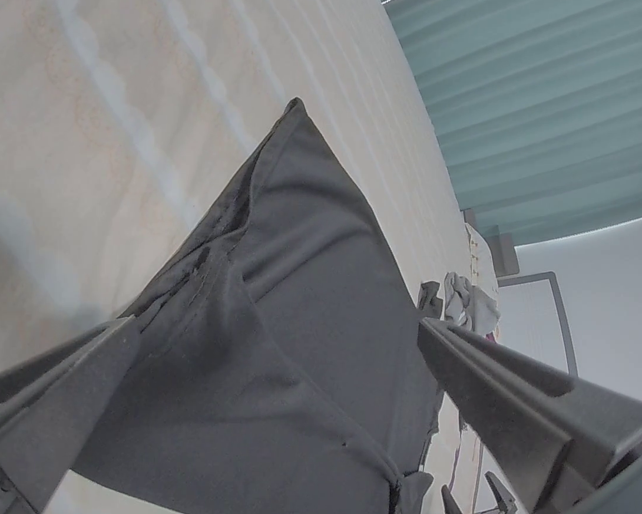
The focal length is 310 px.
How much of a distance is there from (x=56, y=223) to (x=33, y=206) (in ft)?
0.040

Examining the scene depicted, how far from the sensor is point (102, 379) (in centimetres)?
7.4

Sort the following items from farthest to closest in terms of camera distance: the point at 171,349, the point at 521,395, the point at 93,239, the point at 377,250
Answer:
the point at 377,250 > the point at 171,349 > the point at 93,239 > the point at 521,395

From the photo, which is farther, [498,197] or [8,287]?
[498,197]

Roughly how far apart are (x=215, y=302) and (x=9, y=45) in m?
0.161

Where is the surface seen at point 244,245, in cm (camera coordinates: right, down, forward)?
(-4.7, -0.6, 18.6)

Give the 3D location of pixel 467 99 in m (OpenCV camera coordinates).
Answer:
(0.814, -0.792, 1.423)

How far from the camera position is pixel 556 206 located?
5.664 ft

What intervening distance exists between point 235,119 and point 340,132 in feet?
0.612

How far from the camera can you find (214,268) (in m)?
0.161

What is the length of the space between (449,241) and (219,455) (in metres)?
0.947

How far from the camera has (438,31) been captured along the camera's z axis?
4.001 ft

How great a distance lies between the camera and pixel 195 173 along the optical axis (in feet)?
0.545

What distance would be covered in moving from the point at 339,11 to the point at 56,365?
2.079 ft

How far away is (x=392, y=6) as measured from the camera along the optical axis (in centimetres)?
118.0

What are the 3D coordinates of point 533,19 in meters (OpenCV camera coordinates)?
(1.098, -1.058, 1.046)

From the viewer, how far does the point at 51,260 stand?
98 mm

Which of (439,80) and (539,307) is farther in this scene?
(539,307)

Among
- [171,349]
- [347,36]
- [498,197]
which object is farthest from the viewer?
[498,197]

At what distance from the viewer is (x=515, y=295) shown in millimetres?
1714

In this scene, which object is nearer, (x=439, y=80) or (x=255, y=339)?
(x=255, y=339)

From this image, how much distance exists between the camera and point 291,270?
226 mm

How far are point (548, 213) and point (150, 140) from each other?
229.1 cm
